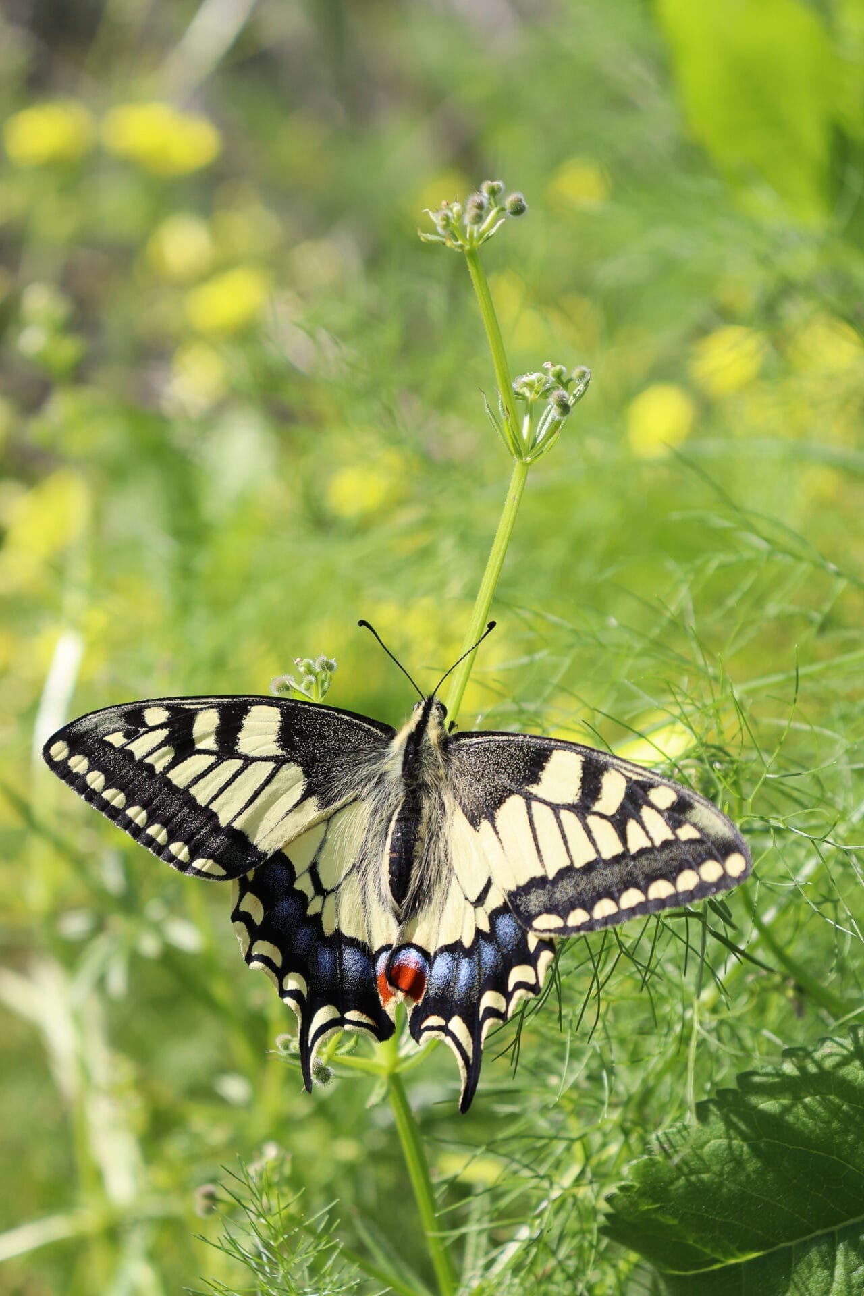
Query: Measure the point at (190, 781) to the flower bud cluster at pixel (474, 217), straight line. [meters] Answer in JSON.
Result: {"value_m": 0.082}
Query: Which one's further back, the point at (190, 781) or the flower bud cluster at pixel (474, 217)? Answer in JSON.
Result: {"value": "point at (190, 781)"}
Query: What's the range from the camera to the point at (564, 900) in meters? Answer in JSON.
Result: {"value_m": 0.199}
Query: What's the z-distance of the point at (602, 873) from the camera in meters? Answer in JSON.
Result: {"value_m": 0.198}
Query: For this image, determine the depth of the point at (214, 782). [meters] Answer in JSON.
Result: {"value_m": 0.223}
